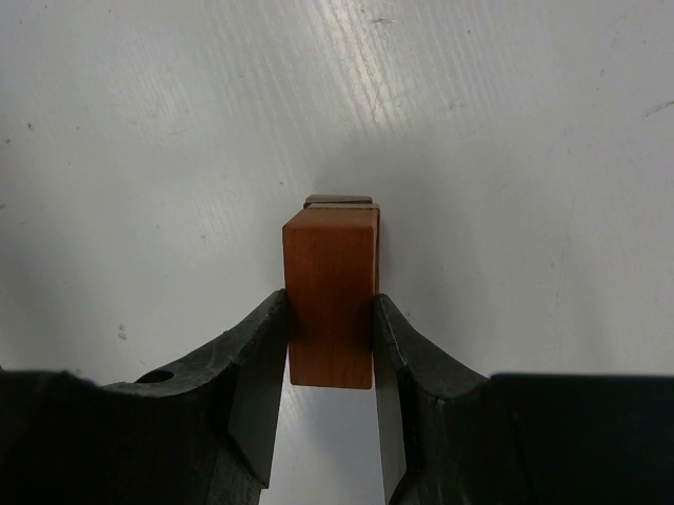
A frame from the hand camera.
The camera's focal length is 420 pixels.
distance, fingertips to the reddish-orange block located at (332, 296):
1.2 centimetres
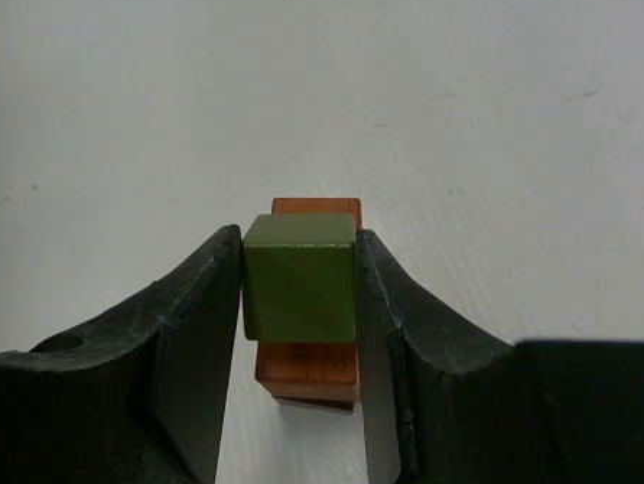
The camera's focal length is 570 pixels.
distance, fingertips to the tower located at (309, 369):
4.8 centimetres
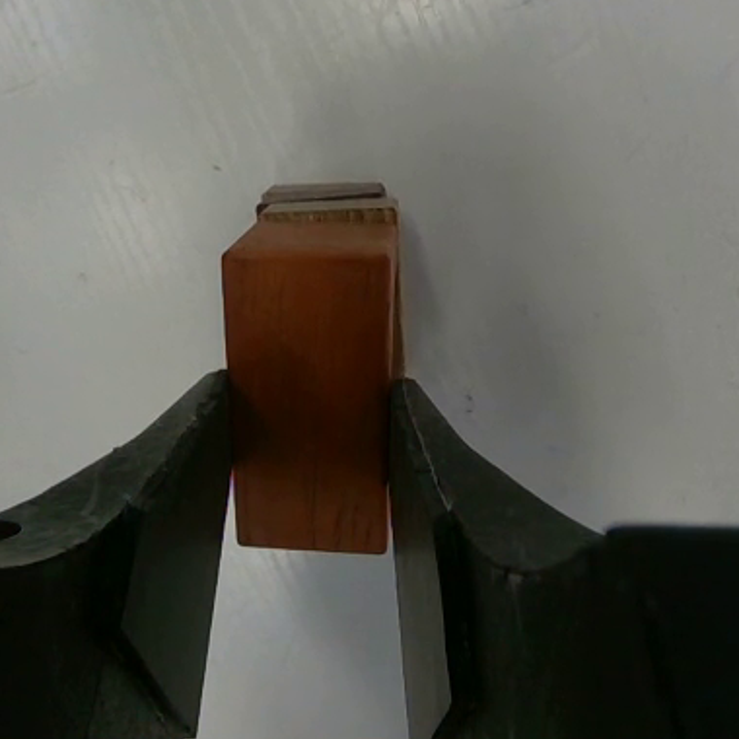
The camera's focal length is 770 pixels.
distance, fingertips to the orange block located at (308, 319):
2.1 centimetres
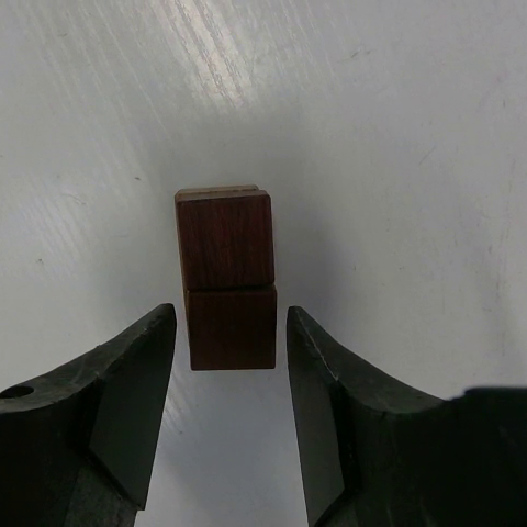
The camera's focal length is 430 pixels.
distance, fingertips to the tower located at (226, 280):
1.5 centimetres
